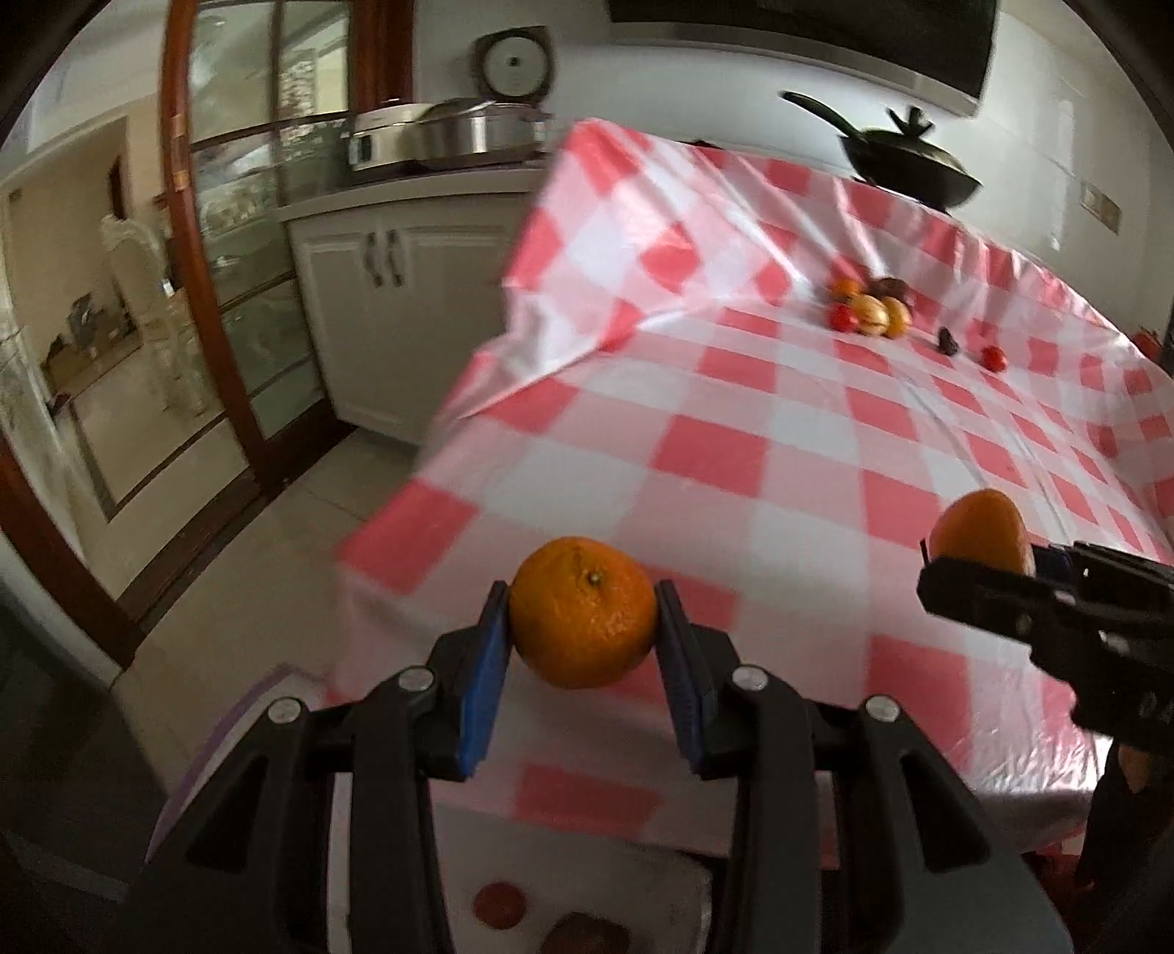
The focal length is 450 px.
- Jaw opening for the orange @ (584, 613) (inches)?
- About 1.4in.
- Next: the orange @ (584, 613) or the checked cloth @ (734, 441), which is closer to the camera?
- The orange.
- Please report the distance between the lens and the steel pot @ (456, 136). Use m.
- About 0.795m.
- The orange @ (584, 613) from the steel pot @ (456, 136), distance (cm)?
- About 113.0cm.
